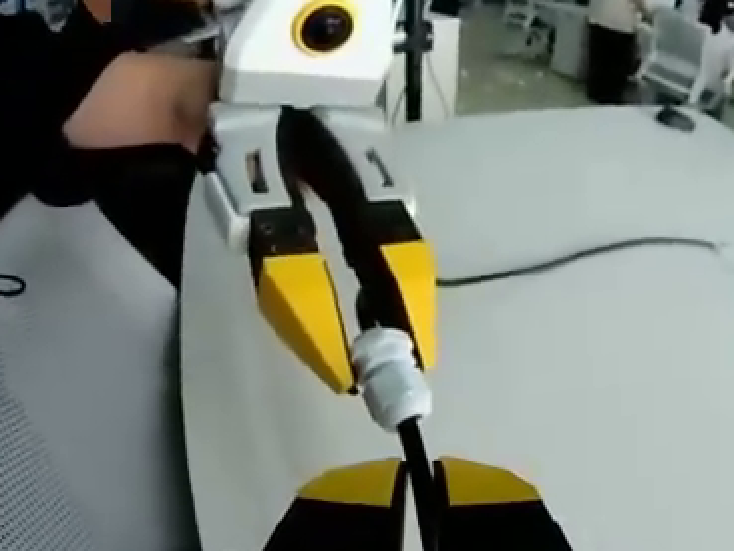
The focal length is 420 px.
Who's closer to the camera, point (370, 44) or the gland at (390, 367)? gland at (390, 367)
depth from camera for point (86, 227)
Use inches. 11.9
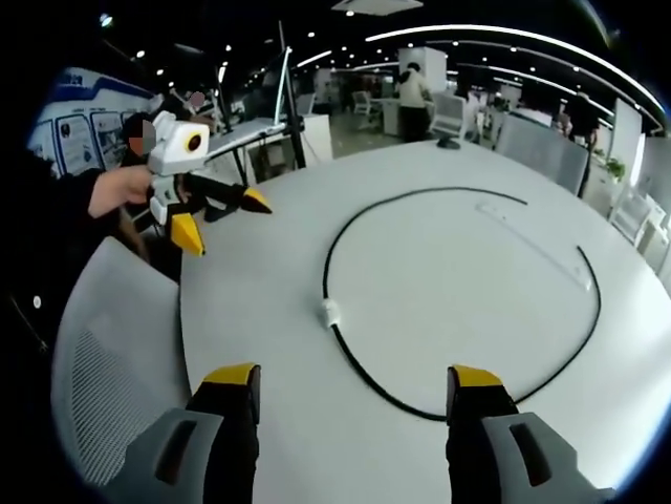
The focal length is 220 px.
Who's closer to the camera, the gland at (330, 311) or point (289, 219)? gland at (330, 311)
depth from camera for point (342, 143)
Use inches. 134.0
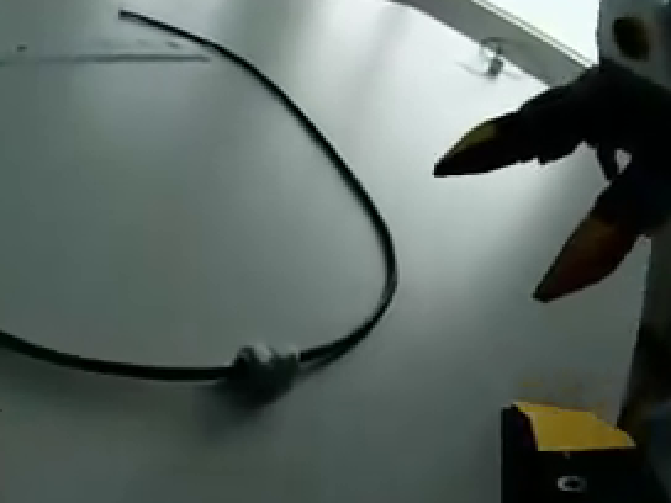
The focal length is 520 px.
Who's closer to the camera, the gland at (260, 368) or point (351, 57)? gland at (260, 368)
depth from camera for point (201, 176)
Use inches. 15.0
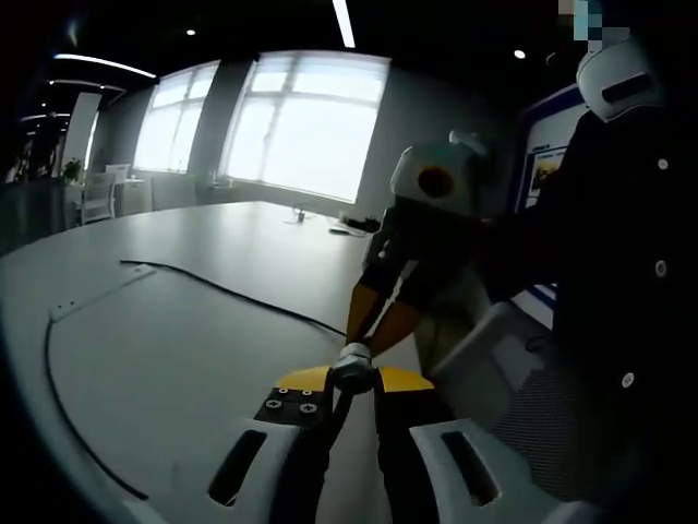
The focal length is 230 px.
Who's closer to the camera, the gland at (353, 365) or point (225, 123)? gland at (353, 365)
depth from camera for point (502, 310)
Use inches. 10.7
